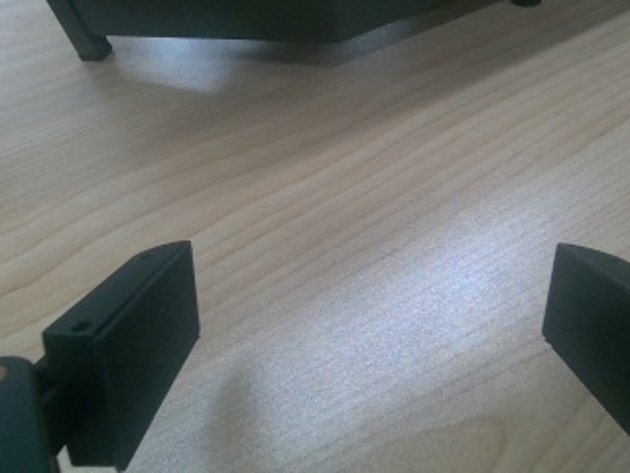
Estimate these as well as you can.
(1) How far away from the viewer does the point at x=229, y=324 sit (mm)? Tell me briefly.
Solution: I'd say 120 mm.
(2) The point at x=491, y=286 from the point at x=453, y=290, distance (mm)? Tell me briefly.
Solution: ~11 mm
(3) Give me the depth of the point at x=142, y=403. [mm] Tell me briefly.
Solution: I'd say 74 mm.
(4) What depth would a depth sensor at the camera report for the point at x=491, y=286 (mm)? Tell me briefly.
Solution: Close to 119 mm.
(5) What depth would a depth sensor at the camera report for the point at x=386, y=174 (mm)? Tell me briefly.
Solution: Its depth is about 147 mm.
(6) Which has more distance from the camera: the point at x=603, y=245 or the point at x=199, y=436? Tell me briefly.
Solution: It's the point at x=603, y=245.
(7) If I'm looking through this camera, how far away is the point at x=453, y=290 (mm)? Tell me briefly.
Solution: Close to 119 mm.
